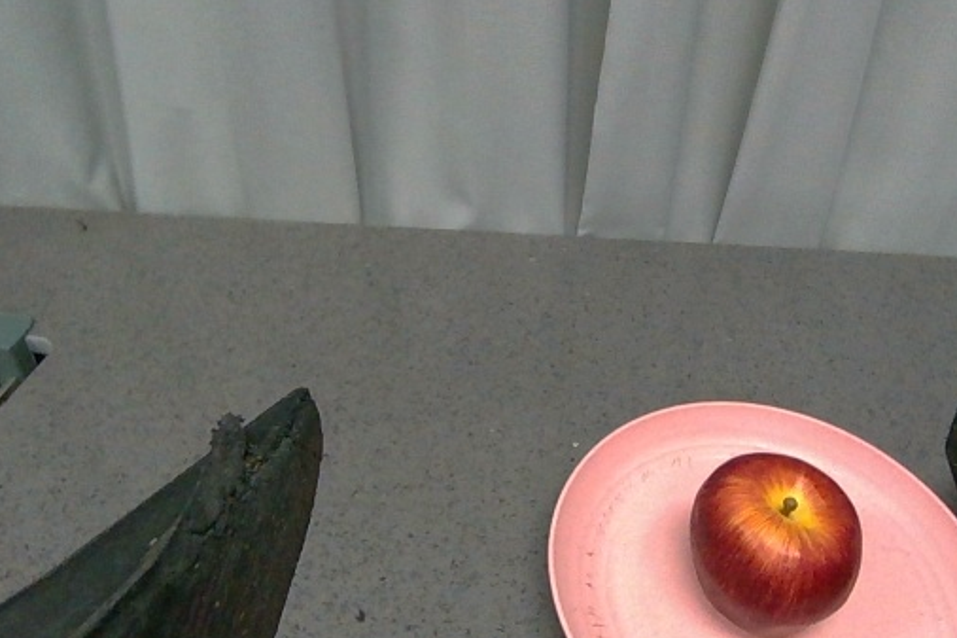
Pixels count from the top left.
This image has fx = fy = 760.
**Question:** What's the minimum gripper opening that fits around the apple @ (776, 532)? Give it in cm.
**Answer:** 7.6 cm

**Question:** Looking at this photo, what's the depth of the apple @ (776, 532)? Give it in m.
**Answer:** 0.338 m

